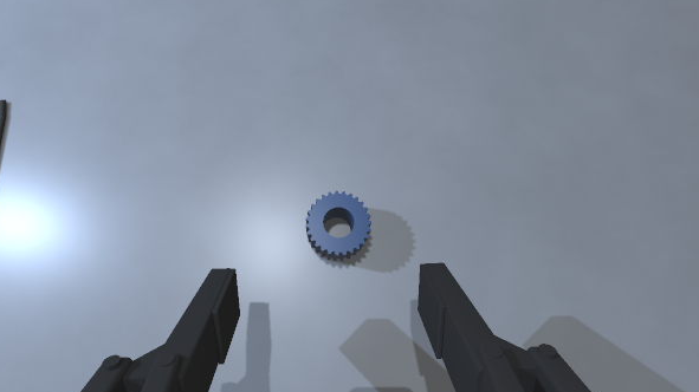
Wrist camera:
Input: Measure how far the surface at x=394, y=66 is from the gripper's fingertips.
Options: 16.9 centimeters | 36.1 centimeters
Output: 16.9 centimeters
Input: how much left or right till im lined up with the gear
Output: 0.9 centimeters to the right
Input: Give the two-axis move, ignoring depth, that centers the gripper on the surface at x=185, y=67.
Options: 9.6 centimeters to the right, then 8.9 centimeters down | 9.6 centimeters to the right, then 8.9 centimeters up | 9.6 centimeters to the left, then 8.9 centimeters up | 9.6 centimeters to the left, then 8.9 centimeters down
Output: 9.6 centimeters to the left, then 8.9 centimeters up
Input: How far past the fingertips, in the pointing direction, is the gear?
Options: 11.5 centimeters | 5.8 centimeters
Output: 5.8 centimeters
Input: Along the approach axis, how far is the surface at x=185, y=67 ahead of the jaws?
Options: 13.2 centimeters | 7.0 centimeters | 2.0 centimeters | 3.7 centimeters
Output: 13.2 centimeters
